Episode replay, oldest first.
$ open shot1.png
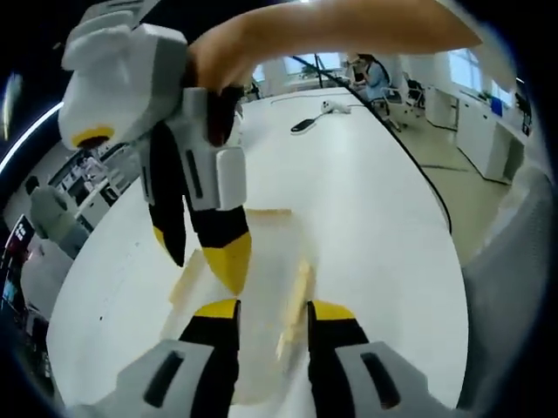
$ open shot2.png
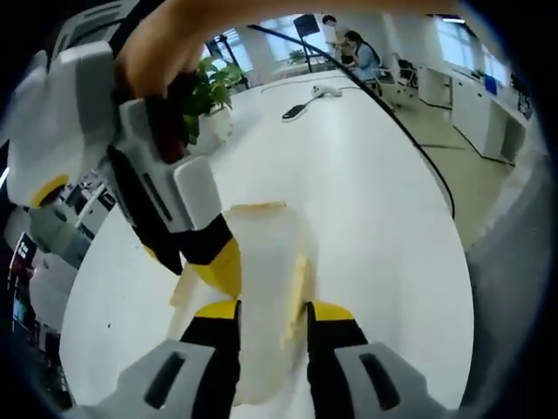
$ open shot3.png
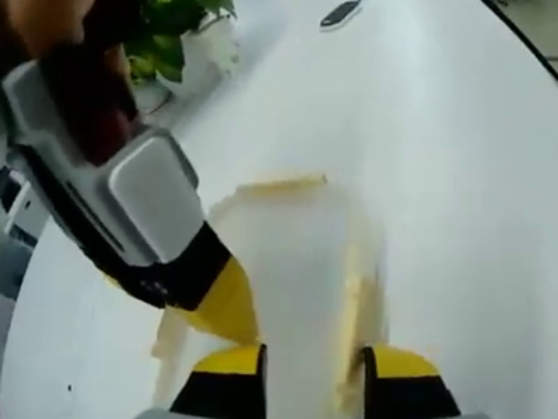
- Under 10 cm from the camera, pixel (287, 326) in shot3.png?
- no
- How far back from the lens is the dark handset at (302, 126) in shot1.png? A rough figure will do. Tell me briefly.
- The dark handset at (302, 126) in shot1.png sits about 55 cm away.
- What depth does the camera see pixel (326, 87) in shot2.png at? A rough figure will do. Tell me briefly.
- That's 57 cm.
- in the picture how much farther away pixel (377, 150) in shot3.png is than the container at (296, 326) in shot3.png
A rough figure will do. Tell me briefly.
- Estimated 5 cm.
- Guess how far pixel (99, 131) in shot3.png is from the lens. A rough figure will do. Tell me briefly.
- That's 7 cm.
